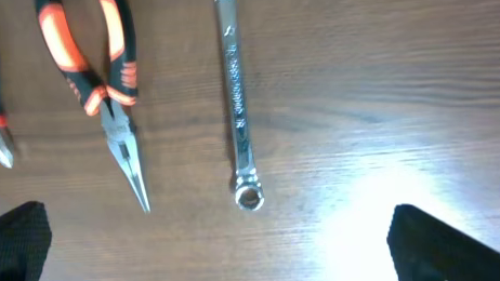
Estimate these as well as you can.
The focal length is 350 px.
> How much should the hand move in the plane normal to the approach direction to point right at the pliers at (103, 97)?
left by 7.2 cm; down by 2.2 cm
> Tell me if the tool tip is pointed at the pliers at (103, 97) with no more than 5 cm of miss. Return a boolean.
false
